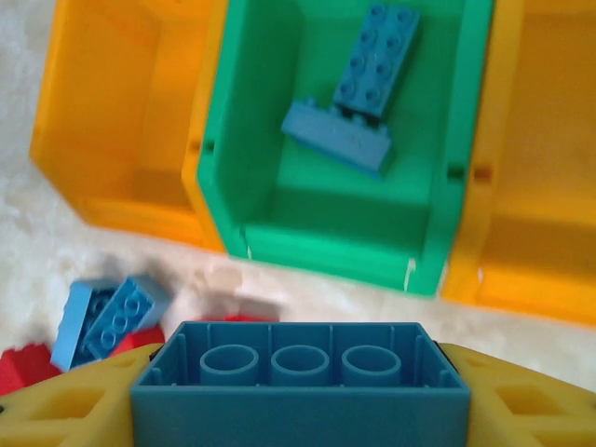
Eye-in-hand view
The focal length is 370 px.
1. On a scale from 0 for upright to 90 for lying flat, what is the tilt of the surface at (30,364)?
2 degrees
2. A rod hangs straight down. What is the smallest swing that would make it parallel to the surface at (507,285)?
47 degrees
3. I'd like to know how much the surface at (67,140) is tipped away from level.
88 degrees
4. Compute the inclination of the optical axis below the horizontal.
71 degrees
